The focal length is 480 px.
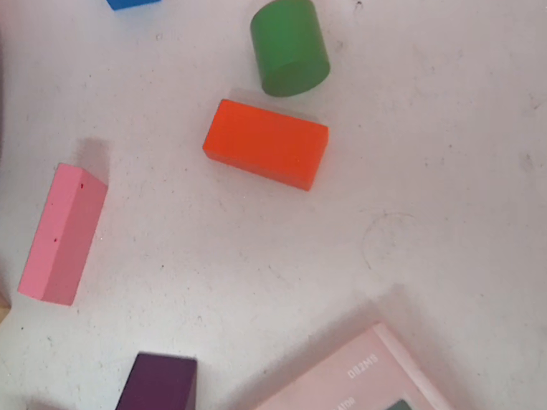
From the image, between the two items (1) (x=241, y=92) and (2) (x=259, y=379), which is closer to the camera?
(2) (x=259, y=379)

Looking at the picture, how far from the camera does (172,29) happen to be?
0.849 feet

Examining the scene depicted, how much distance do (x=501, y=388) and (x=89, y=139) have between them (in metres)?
0.208

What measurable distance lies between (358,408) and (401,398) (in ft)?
0.049

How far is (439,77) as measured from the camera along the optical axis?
0.236m

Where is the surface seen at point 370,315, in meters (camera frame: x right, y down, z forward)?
(0.037, 0.042, 0.215)

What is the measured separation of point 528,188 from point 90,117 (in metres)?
0.202

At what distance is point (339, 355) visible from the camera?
0.195m

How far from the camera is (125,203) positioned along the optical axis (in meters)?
0.238

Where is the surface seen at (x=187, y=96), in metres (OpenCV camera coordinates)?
(-0.046, -0.053, 0.248)

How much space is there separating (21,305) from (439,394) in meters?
0.191

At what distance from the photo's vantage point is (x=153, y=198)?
0.236 m

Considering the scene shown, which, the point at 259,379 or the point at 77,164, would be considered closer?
the point at 259,379

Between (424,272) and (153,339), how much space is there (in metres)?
0.119

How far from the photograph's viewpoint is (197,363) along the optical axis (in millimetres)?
216

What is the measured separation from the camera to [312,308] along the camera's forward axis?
21.8cm

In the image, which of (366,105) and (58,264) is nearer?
(58,264)

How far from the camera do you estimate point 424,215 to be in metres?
0.223

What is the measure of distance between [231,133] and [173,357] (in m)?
0.100

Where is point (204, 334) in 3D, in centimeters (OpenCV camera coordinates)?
(-3.2, 5.5, 21.9)

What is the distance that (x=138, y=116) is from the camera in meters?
0.249
